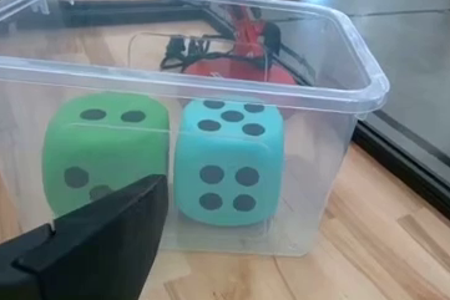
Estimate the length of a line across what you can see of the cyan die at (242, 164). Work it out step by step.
Physical span ≈ 6.6 cm
Opposite edges: (174, 158), (282, 168)
Apparent span = √((282 - 174)² + (168 - 158)²) = 108 px
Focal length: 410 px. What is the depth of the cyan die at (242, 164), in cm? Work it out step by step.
Distance from the camera = focal length × physical span / apparent span = 410 × 6.6 / 108 = 25.1 cm
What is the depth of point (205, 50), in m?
0.382
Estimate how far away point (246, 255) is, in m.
0.304
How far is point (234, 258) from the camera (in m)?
0.301
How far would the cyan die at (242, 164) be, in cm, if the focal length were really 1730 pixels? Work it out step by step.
Distance from the camera = focal length × physical span / apparent span = 1730 × 6.6 / 108 = 105.7 cm
